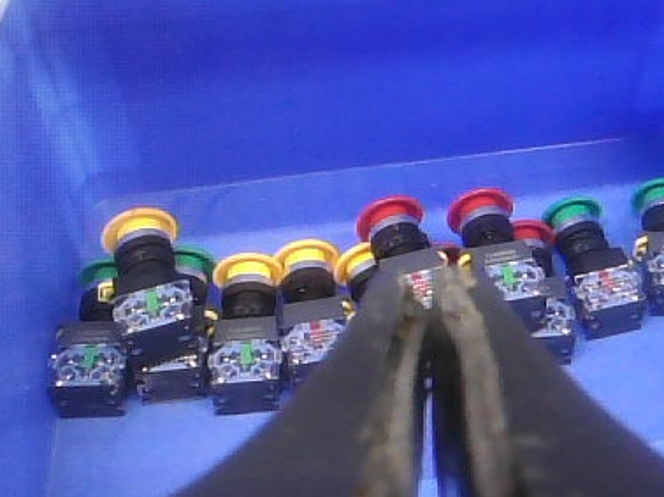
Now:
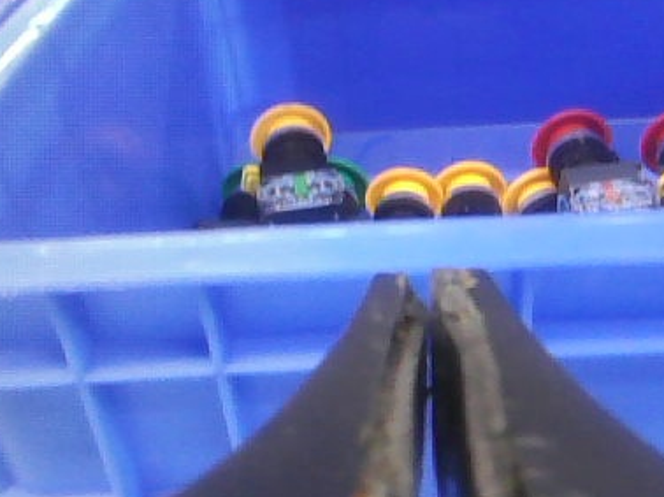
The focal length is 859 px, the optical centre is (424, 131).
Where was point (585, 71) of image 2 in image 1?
[405, 124]
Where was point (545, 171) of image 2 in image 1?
[368, 246]
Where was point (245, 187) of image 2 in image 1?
[101, 297]
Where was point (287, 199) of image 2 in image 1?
[141, 317]
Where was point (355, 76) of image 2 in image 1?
[196, 142]
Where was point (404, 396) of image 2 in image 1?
on the gripper
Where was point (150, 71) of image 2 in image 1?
[0, 219]
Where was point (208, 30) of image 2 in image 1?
[48, 127]
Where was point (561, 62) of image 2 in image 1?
[383, 119]
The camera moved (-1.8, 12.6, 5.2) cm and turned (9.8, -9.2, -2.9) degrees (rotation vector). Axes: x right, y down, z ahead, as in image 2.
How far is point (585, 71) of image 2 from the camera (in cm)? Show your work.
Same point in image 1: (405, 124)
Lens distortion: small
Corrected for the turn = (405, 124) rotated by (-9.8, 9.2, 2.9) degrees = (541, 276)
Shift in y = 276 - 71 = 205 px
Pixels from centre = 276 - 131 = 145 px
Depth = (focal length × move down - pixels from centre × move ahead) / shift = (859 × 12.6 - 145 × 5.2) / 205 = (10823.4 - 754) / 205 = 10069.4 / 205 = 49.1 cm
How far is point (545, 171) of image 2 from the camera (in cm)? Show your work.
Same point in image 1: (368, 246)
Lens distortion: small
Corrected for the turn = (368, 246) rotated by (-9.8, 9.2, 2.9) degrees = (497, 402)
Shift in y = 402 - 171 = 231 px
Pixels from centre = 402 - 131 = 271 px
Depth = (focal length × move down - pixels from centre × move ahead) / shift = (859 × 12.6 - 271 × 5.2) / 231 = (10823.4 - 1409.2) / 231 = 9414.2 / 231 = 40.8 cm
